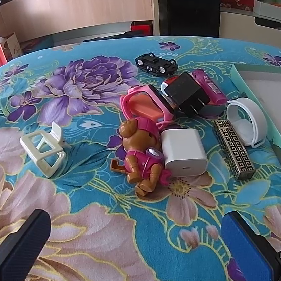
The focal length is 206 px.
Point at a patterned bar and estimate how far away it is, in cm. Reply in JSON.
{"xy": [233, 149], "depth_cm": 19.8}
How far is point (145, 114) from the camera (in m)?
0.247
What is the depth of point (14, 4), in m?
1.084
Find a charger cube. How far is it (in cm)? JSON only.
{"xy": [184, 153], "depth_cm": 18.7}
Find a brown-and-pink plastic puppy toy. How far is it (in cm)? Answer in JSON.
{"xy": [142, 154], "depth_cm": 19.1}
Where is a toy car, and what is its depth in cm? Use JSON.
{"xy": [157, 62], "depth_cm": 31.9}
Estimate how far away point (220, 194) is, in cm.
18.2
